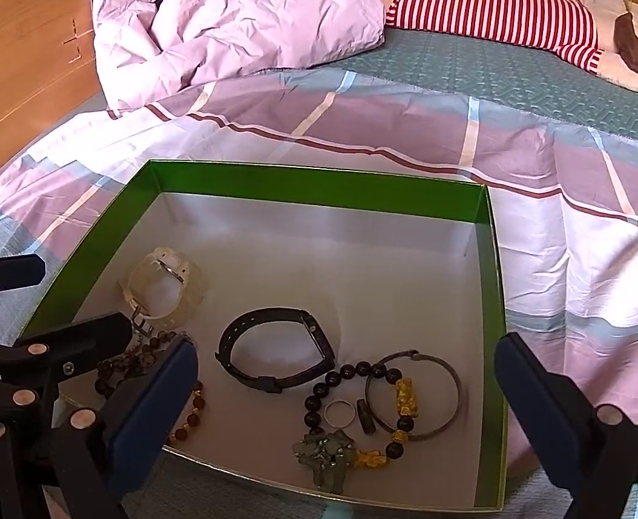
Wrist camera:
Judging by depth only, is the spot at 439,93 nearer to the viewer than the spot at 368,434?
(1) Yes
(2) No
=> (2) No
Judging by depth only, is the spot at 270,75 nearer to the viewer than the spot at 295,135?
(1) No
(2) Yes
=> (1) No
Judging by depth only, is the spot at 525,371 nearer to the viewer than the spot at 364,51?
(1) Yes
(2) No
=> (1) Yes
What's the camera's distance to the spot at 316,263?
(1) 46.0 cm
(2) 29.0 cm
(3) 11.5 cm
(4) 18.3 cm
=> (2) 29.0 cm
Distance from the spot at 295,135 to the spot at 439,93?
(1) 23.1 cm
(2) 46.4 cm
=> (1) 23.1 cm
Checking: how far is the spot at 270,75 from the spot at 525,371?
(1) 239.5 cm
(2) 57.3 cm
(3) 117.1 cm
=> (2) 57.3 cm
